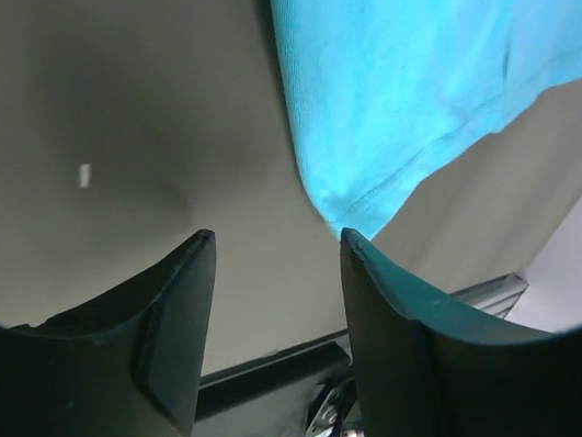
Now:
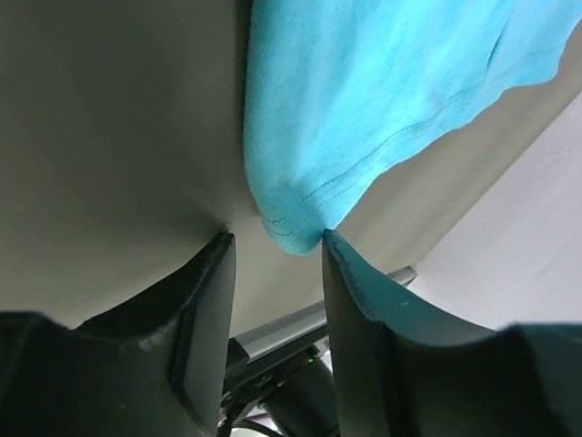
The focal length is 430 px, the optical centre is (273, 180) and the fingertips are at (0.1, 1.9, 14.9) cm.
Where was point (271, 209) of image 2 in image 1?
[327, 215]
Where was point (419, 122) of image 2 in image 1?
[447, 133]
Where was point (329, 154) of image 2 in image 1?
[368, 168]
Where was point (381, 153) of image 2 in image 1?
[418, 162]
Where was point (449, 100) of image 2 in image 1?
[475, 111]
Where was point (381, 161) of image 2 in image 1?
[420, 169]
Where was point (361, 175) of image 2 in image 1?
[401, 181]
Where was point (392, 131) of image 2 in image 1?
[423, 144]
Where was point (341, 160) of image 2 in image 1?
[380, 172]
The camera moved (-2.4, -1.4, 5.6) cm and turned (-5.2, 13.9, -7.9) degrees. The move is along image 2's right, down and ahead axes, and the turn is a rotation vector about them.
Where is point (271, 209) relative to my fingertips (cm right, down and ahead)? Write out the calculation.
In image 1: (327, 215)
Lens distortion: small
Without the rotation = (327, 215) rotated by (5.2, -13.9, 7.9) degrees = (220, 176)
Parallax in x = 220 - 271 = -51 px
Pixels from centre = 220 - 273 = -53 px
Depth = (focal length * move right - pixels from centre * move ahead) / parallax = (430 * (-2.4) - (-53) * 5.6) / (-51) = (-1032 - (-296.8)) / (-51) = -735.2 / (-51) = 14.4 cm
Right of the camera = (x - centre x) * depth / focal length = (271 - 273) * 14.4 / 430 = -0.1 cm
Down from the camera = (y - centre y) * depth / focal length = (209 - 180) * 14.4 / 430 = 1.0 cm
Offset = (right, down, depth) - fingertips = (-0.1, 1.0, 14.4) - (0.1, 1.9, 14.9) = (-0.2, -0.9, -0.5) cm
Is that point where the fingertips would close? maybe
